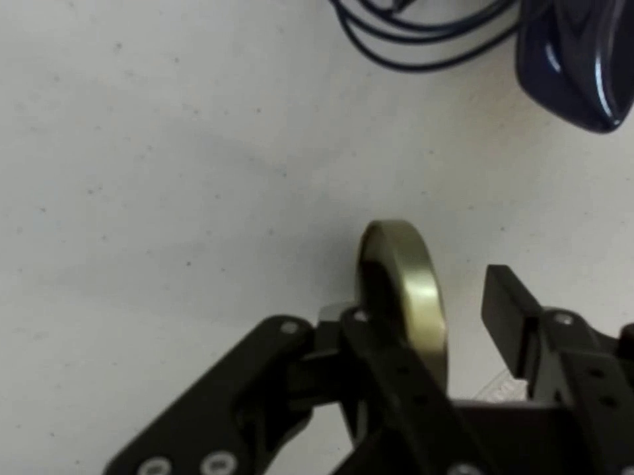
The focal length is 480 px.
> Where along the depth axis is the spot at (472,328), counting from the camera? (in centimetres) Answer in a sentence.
Looking through the camera, the spot at (472,328) is about 18.8 cm away.
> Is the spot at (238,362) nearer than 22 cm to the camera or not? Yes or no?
Yes
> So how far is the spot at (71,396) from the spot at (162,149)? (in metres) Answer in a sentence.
Measured point to point, the spot at (71,396) and the spot at (162,149) are 0.091 m apart.
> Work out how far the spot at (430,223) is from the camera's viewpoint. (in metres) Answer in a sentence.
The spot at (430,223) appears at a camera distance of 0.167 m.
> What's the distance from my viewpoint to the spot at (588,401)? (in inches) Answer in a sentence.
The depth of the spot at (588,401) is 3.4 in.
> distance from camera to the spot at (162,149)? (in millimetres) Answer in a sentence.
In camera coordinates, the spot at (162,149) has a depth of 142 mm.
